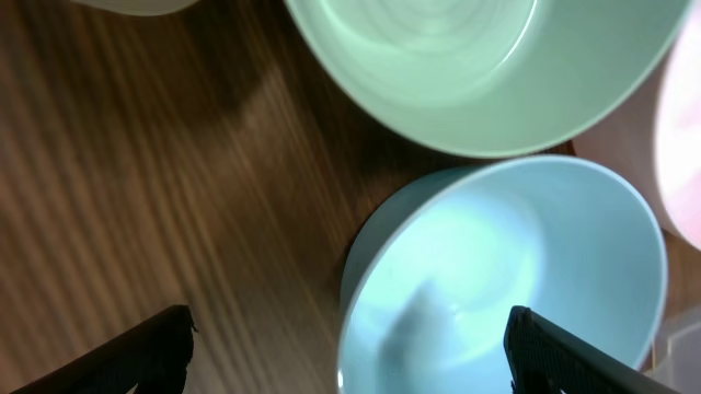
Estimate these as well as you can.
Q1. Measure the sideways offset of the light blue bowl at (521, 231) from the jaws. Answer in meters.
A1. 0.076 to the right

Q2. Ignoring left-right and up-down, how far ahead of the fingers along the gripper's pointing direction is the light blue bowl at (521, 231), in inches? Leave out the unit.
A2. 2.5

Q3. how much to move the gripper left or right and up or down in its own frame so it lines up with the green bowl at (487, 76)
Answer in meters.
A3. 0.054 to the right, 0.054 up

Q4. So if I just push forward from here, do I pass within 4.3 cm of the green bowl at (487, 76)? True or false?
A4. False.

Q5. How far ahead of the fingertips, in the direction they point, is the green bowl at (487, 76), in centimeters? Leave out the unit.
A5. 7.4

